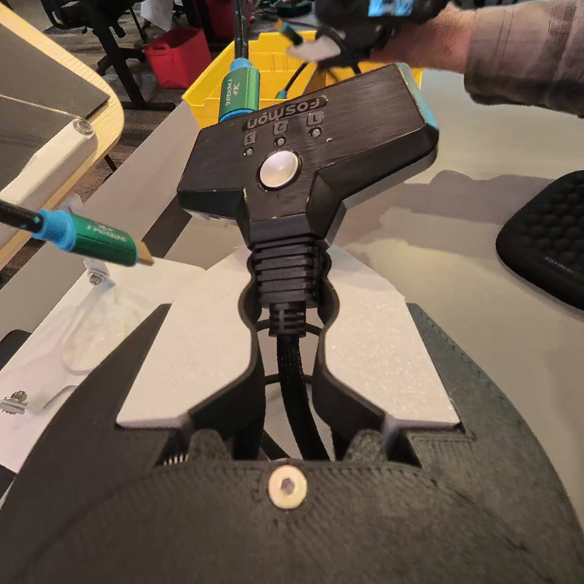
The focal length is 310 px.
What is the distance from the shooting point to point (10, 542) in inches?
1.92

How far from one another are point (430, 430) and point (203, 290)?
0.234 feet

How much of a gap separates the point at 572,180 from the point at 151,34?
415.2 centimetres

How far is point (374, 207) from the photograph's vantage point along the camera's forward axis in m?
0.378

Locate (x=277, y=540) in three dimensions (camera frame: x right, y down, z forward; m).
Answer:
(-0.002, 0.035, 0.046)

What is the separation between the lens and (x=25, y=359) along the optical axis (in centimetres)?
31.6

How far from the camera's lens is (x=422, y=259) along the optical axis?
1.083 ft

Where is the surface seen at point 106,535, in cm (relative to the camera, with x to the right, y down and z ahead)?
(-2.6, 3.4, 4.6)

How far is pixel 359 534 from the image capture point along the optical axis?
0.153 ft

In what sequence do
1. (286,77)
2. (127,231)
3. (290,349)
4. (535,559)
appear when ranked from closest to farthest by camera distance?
(535,559) → (290,349) → (127,231) → (286,77)

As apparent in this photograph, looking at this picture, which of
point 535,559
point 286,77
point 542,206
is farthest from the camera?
point 286,77

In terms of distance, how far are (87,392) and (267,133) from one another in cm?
9.9

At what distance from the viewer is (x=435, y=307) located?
0.981 feet

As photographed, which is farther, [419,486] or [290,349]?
[290,349]

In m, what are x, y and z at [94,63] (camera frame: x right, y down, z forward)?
(-1.927, -2.241, 2.858)

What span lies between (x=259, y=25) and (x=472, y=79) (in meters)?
3.593

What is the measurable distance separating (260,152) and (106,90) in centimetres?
23.3

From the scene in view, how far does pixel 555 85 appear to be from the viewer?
0.283 metres

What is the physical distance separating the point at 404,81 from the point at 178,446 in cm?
12.0

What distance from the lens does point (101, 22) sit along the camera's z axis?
1.770 meters

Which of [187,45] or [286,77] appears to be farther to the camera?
[187,45]

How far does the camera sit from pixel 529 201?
13.18 inches
